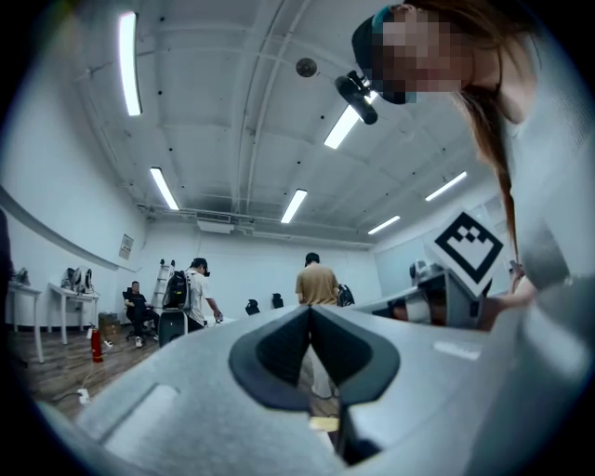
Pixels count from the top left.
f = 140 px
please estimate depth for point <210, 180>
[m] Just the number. 2.495
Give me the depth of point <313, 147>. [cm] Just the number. 224.0
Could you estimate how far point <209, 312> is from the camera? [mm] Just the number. 2543
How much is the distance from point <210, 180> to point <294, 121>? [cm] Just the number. 200.3
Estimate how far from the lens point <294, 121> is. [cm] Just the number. 177.0
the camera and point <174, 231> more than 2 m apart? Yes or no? yes
